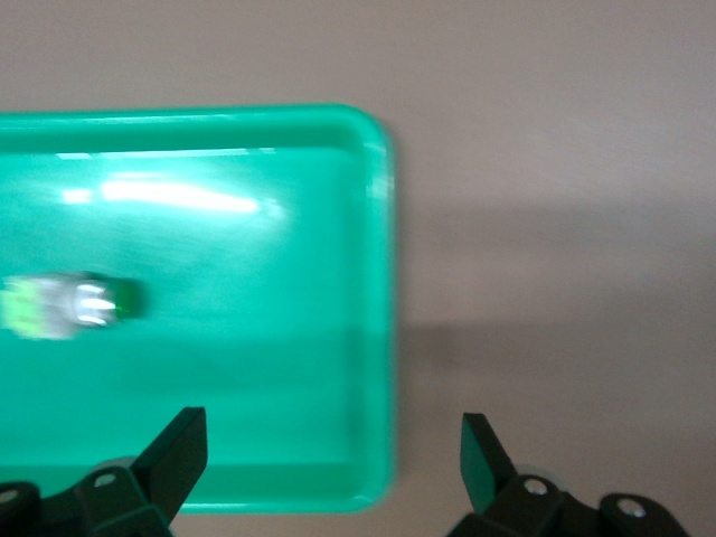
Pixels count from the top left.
Question: How far apart, point to point, are the spot at pixel <383, 389> and the pale green switch near <67, 304>? [centimeters]
Answer: 19.6

Question: What is the depth value of the pale green switch near <67, 304>? [centimeters]
Answer: 25.4

Question: Tell me the distance from the camera to the spot at pixel <680, 176>. [centimeters]
Answer: 27.0

